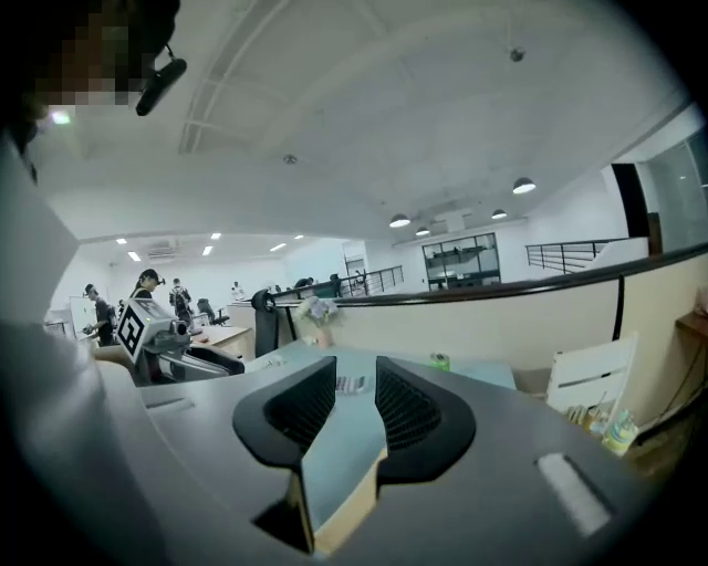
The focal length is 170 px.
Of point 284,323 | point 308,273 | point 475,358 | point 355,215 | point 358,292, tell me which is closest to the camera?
point 475,358

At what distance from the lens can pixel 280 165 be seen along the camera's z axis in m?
2.736

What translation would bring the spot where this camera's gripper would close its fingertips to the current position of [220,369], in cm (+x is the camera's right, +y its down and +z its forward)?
(-16.2, 6.6, 5.1)

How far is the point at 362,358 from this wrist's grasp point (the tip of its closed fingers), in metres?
0.735

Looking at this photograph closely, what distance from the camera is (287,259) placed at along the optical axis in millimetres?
6264

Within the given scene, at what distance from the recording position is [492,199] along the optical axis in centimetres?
451.5

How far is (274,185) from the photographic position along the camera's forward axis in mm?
2735

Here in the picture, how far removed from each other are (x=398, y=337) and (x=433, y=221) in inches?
246.49

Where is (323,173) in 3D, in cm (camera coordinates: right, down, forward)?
(-69.3, -224.8, 327.1)

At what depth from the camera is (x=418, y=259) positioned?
7.125 m

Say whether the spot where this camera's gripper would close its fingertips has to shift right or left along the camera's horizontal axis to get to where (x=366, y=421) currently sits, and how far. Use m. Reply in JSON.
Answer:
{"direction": "right", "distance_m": 0.040}

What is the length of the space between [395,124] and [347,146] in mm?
945

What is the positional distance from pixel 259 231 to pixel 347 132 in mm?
2318

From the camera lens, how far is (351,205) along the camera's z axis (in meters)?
4.440

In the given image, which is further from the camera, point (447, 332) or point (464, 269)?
point (464, 269)

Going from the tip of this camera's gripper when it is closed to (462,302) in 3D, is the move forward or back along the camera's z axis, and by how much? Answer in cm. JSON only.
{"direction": "forward", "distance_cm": 45.3}

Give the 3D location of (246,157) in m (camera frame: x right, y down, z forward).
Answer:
(-1.906, -2.063, 2.225)

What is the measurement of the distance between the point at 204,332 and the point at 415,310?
93.06 inches

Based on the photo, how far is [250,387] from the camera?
0.167 ft

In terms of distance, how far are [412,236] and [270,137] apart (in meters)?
6.273

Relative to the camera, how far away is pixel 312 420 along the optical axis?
0.221 ft

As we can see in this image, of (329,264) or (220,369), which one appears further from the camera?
(329,264)

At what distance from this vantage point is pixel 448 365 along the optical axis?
38.3 cm

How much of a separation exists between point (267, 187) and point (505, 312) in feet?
11.528

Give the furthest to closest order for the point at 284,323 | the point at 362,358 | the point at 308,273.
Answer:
the point at 308,273
the point at 284,323
the point at 362,358

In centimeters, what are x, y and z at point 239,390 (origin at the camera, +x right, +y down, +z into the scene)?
(-4.3, 4.3, 4.7)

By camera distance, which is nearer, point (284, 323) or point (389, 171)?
point (284, 323)
